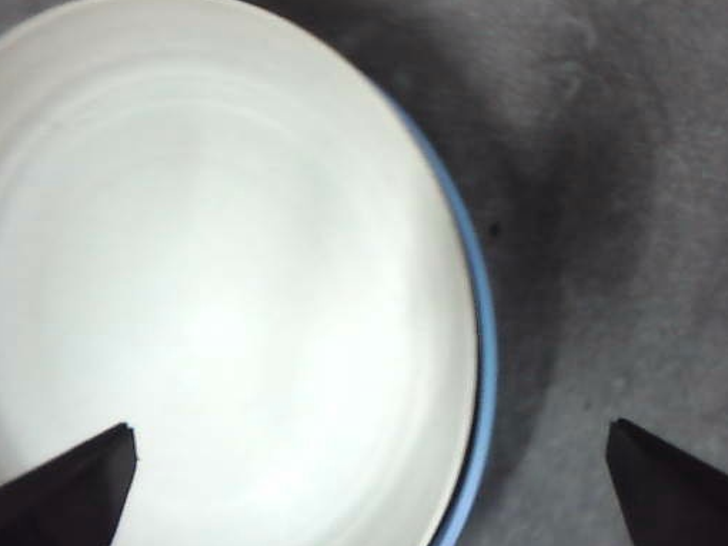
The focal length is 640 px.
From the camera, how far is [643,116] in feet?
0.559

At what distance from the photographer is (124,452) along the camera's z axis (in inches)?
4.68

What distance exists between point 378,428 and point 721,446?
0.090 metres

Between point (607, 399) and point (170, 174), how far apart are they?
0.506 feet

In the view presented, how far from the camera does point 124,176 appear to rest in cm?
22.2

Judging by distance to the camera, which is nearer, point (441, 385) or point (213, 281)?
point (441, 385)

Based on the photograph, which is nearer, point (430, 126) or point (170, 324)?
point (430, 126)

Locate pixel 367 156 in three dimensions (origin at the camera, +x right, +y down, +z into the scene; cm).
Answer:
(0.1, -3.3, 18.3)

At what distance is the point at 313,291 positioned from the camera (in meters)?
0.203

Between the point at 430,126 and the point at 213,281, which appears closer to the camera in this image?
the point at 430,126

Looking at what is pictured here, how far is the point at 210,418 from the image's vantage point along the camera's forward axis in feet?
0.714

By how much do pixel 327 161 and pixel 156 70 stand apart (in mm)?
64

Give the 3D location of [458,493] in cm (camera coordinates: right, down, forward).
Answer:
(2.5, 5.8, 16.8)

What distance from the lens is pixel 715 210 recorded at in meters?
0.164

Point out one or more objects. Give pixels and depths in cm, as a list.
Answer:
- off-white plate [187, 305]: 22.0 cm

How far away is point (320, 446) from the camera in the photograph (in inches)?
7.92

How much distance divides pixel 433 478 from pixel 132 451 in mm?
80

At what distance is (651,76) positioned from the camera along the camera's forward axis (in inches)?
6.69
